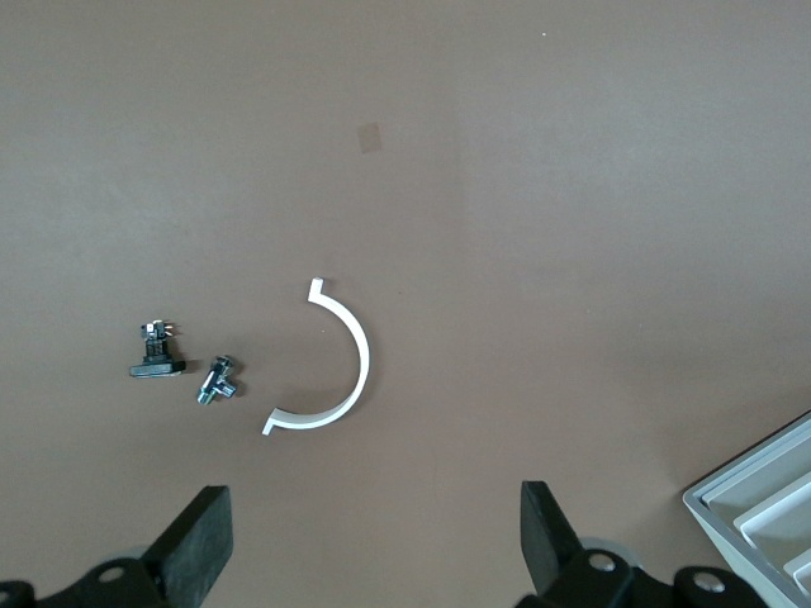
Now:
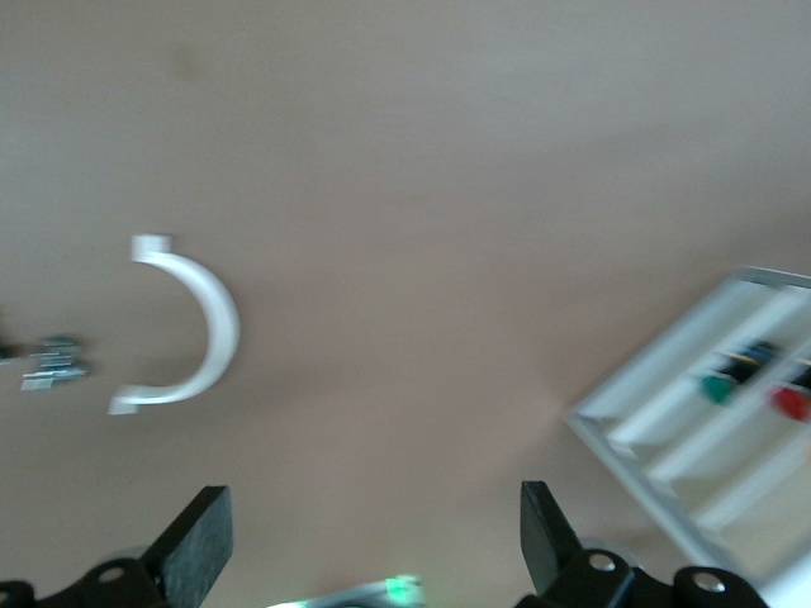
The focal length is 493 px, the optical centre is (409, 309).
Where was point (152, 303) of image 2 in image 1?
[305, 337]
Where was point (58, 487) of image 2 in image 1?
[194, 494]
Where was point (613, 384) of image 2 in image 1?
[735, 471]
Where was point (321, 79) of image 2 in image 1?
[480, 158]
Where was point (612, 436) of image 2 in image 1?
[734, 524]
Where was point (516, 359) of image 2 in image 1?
[633, 431]
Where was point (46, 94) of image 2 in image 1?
[255, 157]
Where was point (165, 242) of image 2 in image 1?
[326, 286]
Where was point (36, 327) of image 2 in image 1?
[206, 347]
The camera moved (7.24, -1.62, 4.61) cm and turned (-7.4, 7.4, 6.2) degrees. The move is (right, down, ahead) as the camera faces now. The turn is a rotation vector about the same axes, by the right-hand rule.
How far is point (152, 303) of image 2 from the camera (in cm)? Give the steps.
Same point in image 1: (305, 337)
Lens distortion: small
Without the rotation = (305, 337) rotated by (7.4, -7.4, -6.2) degrees = (237, 288)
Parallax in x = 237 − 152 = 85 px
Pixels from centre = 237 − 409 = -172 px
Depth = (focal length × move right − pixels from centre × move ahead) ÷ parallax = (493 × 7.24 − (-172) × 4.61) ÷ 85 = (3569.32 − (-792.92)) ÷ 85 = 4362.24 ÷ 85 = 51.3 cm
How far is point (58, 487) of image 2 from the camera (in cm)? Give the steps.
Same point in image 1: (194, 494)
Lens distortion: small
Without the rotation = (194, 494) rotated by (7.4, -7.4, -6.2) degrees = (144, 459)
Parallax in x = 144 − 58 = 86 px
Pixels from centre = 144 − 409 = -265 px
Depth = (focal length × move right − pixels from centre × move ahead) ÷ parallax = (493 × 7.24 − (-265) × 4.61) ÷ 86 = (3569.32 − (-1221.65)) ÷ 86 = 4790.97 ÷ 86 = 55.7 cm
